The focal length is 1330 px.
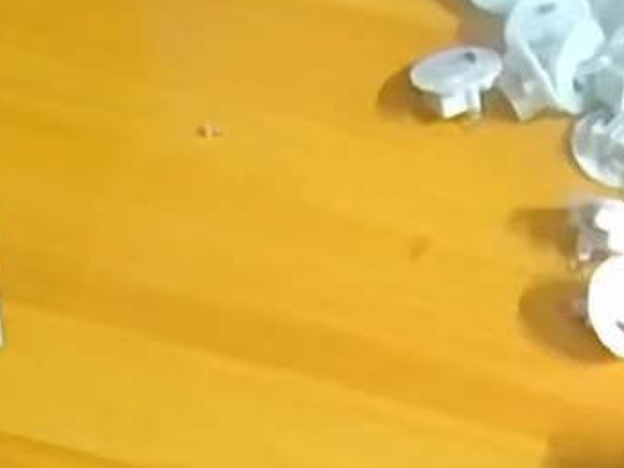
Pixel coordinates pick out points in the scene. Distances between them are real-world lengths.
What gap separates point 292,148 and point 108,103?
7.0 centimetres

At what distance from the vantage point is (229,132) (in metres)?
0.491

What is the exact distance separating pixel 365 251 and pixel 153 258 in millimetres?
75

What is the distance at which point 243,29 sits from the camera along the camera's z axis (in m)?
0.513

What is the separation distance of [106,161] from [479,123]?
0.454ft

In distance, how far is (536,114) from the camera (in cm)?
50.6

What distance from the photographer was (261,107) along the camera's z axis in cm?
49.7

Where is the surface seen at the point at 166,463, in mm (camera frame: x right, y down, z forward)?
(-48, 75, 435)

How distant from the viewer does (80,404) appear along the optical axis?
0.441 metres

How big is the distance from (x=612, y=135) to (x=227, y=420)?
6.92 inches

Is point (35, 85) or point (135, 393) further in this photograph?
point (35, 85)

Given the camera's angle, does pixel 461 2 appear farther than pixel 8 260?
Yes

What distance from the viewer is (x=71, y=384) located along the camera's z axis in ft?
1.457

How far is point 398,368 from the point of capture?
456mm

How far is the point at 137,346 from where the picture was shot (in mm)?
453

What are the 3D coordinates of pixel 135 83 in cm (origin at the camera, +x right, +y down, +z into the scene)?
(-6.6, -5.6, 49.7)

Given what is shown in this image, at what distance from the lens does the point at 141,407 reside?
17.42 inches

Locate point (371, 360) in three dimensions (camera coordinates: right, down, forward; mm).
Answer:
(20, 43, 456)

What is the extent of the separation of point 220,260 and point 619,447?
15.0 cm

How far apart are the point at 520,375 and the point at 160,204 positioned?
0.140 meters

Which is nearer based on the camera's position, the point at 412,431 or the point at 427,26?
the point at 412,431
